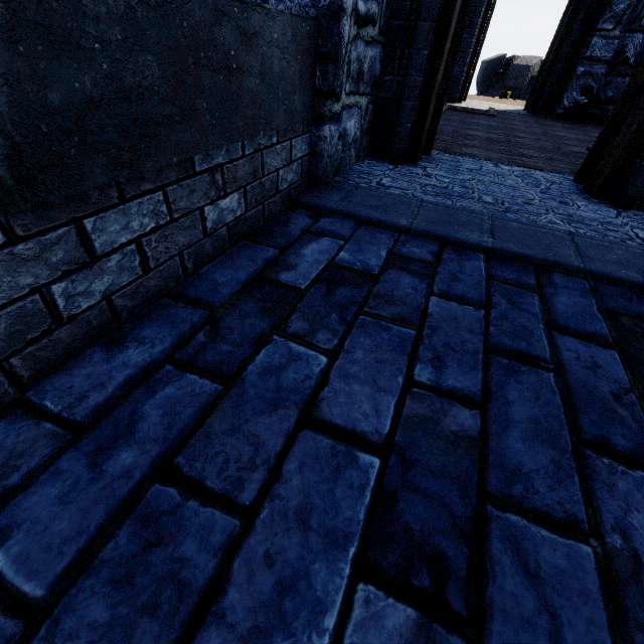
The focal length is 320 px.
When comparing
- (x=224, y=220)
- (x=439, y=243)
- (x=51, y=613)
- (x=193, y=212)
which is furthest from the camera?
(x=439, y=243)

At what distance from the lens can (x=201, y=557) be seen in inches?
29.1

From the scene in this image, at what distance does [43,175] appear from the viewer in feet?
2.96

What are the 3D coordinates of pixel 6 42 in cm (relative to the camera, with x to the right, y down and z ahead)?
(-74, -65, 75)

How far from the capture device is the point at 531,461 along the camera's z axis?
100 centimetres

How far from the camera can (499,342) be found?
1.41 m

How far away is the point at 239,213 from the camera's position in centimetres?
185

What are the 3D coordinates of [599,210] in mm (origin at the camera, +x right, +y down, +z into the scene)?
(2406, -965, 2795)

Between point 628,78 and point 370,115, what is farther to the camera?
point 628,78

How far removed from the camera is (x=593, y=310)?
1.66 meters

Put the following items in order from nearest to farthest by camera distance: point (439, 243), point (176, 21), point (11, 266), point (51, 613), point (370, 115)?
1. point (51, 613)
2. point (11, 266)
3. point (176, 21)
4. point (439, 243)
5. point (370, 115)

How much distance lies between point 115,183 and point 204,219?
1.64 feet

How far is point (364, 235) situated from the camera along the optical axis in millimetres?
2119

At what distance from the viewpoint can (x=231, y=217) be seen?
1.79 metres

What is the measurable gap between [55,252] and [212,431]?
74 cm

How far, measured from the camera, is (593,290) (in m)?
1.80

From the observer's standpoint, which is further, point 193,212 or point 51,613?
point 193,212

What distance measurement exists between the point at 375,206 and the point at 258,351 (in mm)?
1632

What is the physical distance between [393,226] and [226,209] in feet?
3.67

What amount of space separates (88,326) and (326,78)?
2.15m

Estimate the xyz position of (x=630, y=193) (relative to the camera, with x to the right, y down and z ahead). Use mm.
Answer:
(2675, -1113, 2793)

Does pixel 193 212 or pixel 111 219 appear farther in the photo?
pixel 193 212

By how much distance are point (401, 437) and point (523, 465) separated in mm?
370
